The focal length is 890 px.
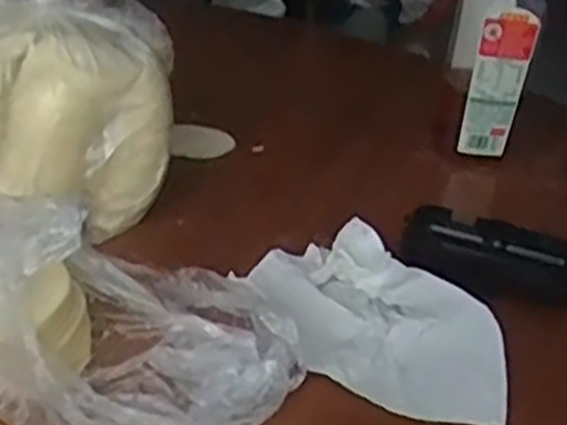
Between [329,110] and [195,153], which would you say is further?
[329,110]

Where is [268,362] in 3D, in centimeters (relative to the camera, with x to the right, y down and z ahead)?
(-0.7, 7.0, 41.8)

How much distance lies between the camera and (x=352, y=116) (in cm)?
106.4

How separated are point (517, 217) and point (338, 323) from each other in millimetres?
329

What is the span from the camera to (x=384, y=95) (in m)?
1.02

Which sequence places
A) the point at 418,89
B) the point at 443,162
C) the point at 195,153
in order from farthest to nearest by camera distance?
the point at 418,89, the point at 443,162, the point at 195,153

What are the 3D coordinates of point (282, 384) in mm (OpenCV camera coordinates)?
(0, 79, 412)

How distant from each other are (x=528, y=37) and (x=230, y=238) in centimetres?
27.1

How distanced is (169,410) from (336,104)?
2.364 ft

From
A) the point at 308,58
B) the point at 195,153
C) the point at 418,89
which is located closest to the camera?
the point at 195,153

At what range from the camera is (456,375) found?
1.456 feet

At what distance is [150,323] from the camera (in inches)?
17.55

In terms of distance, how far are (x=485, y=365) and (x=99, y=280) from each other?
7.71 inches

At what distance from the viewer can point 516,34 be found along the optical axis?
64.8cm

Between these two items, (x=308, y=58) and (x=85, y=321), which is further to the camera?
(x=308, y=58)

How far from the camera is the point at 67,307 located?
0.42m

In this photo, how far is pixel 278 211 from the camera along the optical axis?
0.58 m

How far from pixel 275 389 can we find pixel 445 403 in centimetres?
8.8

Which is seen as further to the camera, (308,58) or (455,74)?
(308,58)

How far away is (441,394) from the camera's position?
0.44m

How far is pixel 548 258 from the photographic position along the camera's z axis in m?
0.55

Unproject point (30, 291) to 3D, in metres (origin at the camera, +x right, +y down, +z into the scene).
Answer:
(-0.108, 0.034, 0.388)

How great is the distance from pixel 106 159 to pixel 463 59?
317 mm
